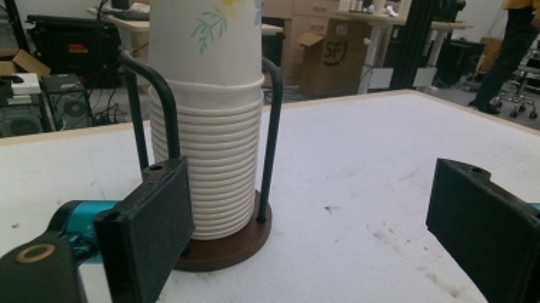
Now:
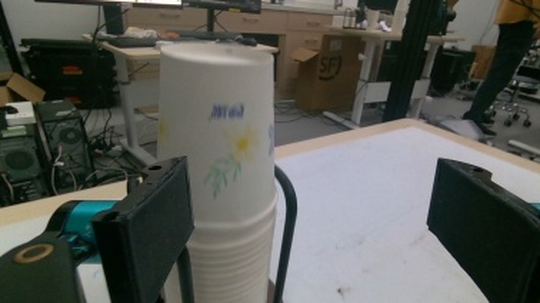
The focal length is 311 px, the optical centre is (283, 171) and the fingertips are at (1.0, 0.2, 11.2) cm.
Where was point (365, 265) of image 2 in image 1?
[354, 191]
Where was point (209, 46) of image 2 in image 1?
out of view
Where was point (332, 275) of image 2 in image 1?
[321, 196]
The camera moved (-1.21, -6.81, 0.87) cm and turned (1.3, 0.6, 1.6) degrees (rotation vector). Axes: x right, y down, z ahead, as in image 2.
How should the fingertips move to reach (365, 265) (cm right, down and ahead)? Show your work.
In image 1: (354, 191)
Lens distortion: small
Corrected for the turn = (354, 191) rotated by (-1.3, -0.6, -1.6) degrees = (351, 196)
Parallax in y = 196 - 265 = -69 px
Pixels from centre = 196 - 171 = 25 px
Depth = (focal length · move down - pixels from centre · move ahead) / parallax = (311 · (-6.81) - 25 · 0.87) / (-69) = (-2117.91 - 21.75) / (-69) = -2139.66 / (-69) = 31.0 cm
Right of the camera = (x - centre x) · depth / focal length = (365 - 283) · 31.0 / 311 = 8.2 cm
Down from the camera = (y - centre y) · depth / focal length = (265 - 171) · 31.0 / 311 = 9.4 cm
From the fingertips = (right, down, depth) - fingertips = (8.2, 9.4, 31.0) - (1.0, 0.2, 11.2) = (7.2, 9.2, 19.8) cm
Between the fingers? no
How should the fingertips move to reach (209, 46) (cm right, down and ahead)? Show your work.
In image 1: out of view, so can't triangulate
Depth by eye ≈ 14.9 cm
Right of the camera = (x - centre x) · depth / focal length = (209 - 283) · 14.9 / 311 = -3.5 cm
Down from the camera = (y - centre y) · depth / focal length = (46 - 171) · 14.9 / 311 = -6.0 cm
From the fingertips = (right, down, depth) - fingertips = (-3.5, -6.0, 14.9) - (1.0, 0.2, 11.2) = (-4.5, -6.2, 3.7) cm
Between the fingers? no
